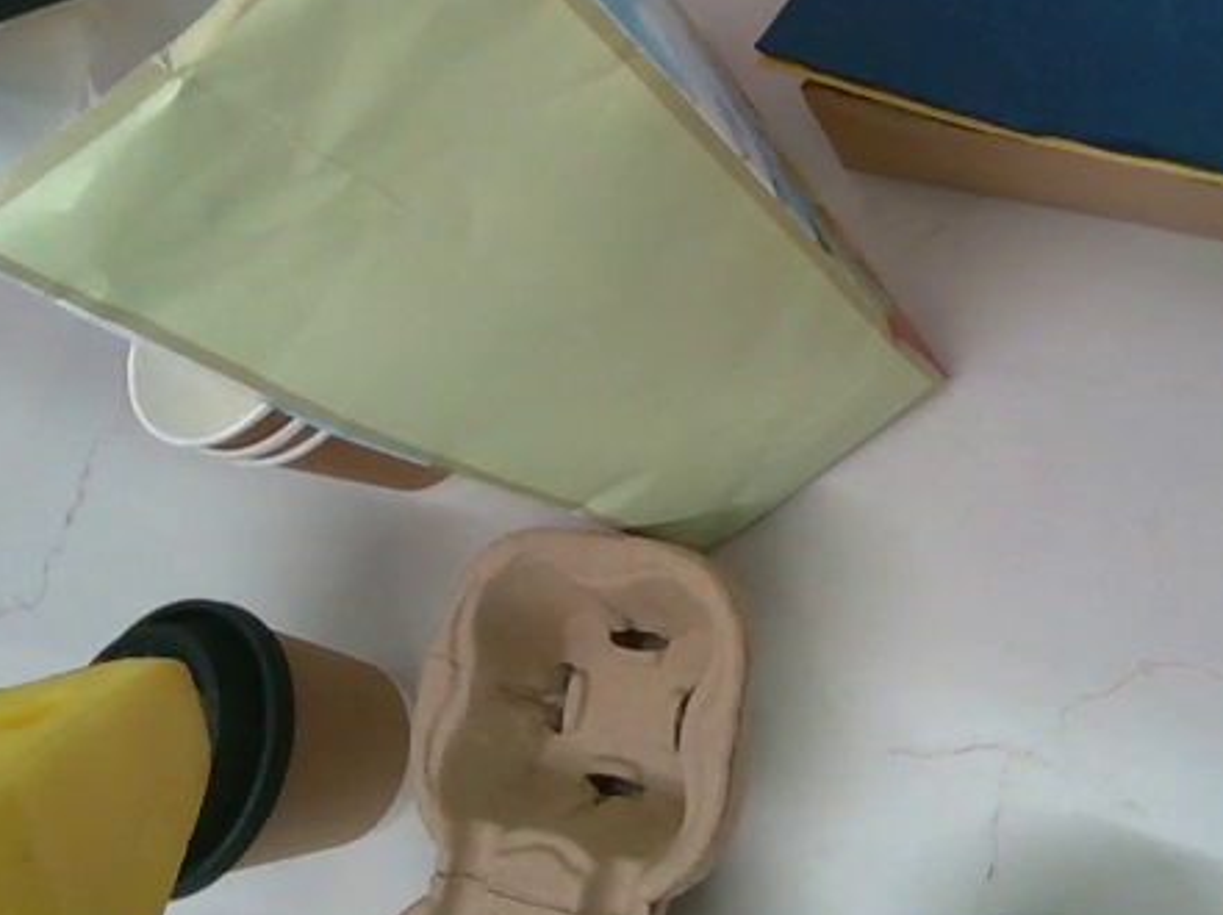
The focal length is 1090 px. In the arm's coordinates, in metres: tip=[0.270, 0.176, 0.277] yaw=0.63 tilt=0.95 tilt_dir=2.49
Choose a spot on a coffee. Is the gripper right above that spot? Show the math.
Coffee: pixel (317, 733)
Where the gripper would land: (1081, 795)
Offset right in the image: about -0.226 m
Offset up in the image: about 0.018 m
Image right, in the arm's axes = (cos(yaw), sin(yaw)) = (cos(0.63), sin(0.63)) = (0.808, 0.589)
Image up, in the arm's axes = (-sin(yaw), cos(yaw)) = (-0.589, 0.808)
Move = offset right * image right + offset up * image up = -0.226 * (0.808, 0.589) + 0.018 * (-0.589, 0.808) = (-0.193, -0.119) m
Goal = tip + move = (0.270, 0.176) + (-0.193, -0.119) = (0.077, 0.057) m
Distance to move = sqrt((-0.193)^2 + (-0.119)^2) = 0.227 m
Lined up (within 0.02 m)? 0.227 >= 0.02, so no
